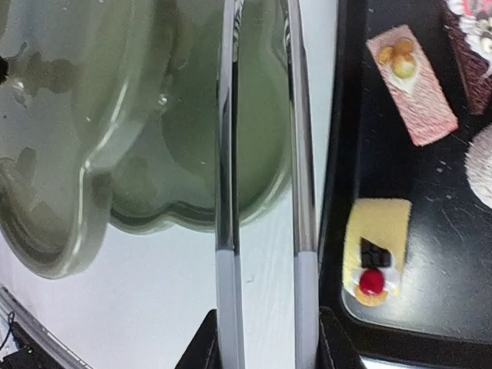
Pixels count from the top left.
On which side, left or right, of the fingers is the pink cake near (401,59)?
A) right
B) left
A
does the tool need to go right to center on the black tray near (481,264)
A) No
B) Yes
B
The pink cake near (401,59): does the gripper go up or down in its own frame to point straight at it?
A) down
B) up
B
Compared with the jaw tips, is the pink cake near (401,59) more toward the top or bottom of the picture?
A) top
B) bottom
A
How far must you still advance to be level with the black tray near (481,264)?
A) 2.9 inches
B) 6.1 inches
A
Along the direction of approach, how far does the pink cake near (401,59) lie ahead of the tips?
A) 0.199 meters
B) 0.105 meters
B
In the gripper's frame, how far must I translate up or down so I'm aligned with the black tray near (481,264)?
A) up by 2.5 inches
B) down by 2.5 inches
B
